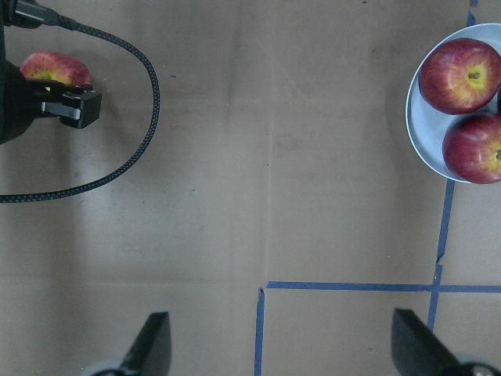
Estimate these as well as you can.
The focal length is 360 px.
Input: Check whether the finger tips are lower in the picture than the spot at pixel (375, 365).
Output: no
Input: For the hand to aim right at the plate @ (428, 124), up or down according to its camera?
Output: up
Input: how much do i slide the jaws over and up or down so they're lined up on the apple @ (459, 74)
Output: 7.8 inches right, then 6.1 inches up
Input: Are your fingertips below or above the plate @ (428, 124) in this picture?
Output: below
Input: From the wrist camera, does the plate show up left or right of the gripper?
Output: right
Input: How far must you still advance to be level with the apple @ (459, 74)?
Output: 8.7 inches
